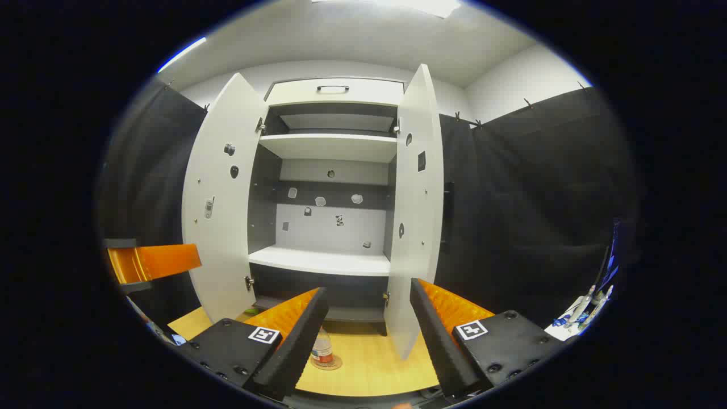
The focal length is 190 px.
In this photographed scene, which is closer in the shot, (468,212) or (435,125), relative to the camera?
(435,125)

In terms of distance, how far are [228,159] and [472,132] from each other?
146.1 cm

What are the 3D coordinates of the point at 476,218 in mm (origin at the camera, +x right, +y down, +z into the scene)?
(730, 72, 1010)

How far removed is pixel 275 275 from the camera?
0.69 metres

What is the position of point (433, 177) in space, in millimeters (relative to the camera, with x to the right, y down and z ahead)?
(114, -59, 277)

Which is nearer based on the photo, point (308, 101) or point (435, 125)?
point (435, 125)

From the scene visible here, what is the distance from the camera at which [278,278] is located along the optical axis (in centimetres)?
69.2

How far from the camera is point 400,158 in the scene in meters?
0.49

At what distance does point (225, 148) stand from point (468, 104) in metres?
2.21

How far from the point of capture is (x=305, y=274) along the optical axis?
736mm

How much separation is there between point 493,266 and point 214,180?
4.484ft

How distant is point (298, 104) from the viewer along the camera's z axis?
0.52m

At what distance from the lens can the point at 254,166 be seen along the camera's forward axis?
50.6 centimetres

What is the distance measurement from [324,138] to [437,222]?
0.45 metres

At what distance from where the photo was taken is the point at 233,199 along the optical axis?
39.8cm

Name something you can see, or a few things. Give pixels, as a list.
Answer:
- bottle (322, 347)

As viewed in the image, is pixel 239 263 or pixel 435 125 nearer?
pixel 435 125

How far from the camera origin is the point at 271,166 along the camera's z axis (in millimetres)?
651
